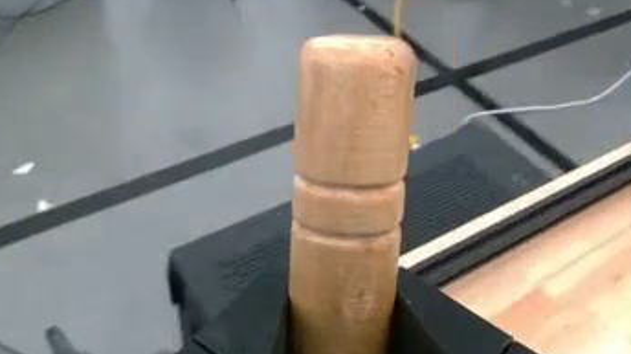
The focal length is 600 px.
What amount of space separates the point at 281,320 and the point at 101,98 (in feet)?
6.72

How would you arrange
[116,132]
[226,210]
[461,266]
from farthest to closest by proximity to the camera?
[116,132] → [226,210] → [461,266]

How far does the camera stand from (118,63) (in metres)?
2.14

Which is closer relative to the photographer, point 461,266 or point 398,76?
point 398,76

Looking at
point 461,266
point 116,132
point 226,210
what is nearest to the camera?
point 461,266

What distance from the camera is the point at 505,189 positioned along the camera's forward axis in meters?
0.80

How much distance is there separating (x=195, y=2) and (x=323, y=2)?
1.781ft

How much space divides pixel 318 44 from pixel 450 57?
7.702 ft

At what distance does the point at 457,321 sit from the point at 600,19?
291.0cm

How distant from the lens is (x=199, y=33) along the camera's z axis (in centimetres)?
232.4

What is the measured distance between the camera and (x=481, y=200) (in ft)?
2.58

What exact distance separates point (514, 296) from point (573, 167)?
1.59 metres

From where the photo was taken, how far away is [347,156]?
81mm

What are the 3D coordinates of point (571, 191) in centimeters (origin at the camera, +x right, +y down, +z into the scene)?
(23.0, 1.4, 54.8)

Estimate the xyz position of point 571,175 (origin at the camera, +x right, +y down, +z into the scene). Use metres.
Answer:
(0.239, -0.001, 0.570)

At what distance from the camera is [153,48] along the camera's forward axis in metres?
2.22

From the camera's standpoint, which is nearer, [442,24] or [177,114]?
[177,114]

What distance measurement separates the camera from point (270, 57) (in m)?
2.23

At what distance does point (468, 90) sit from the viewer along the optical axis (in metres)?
2.18

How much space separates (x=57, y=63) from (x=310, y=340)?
89.10 inches

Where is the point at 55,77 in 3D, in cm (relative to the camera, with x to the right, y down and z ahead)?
(-91.2, -34.7, 204.1)

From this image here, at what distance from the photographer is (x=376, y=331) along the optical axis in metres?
0.09

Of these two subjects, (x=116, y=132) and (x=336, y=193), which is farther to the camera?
(x=116, y=132)
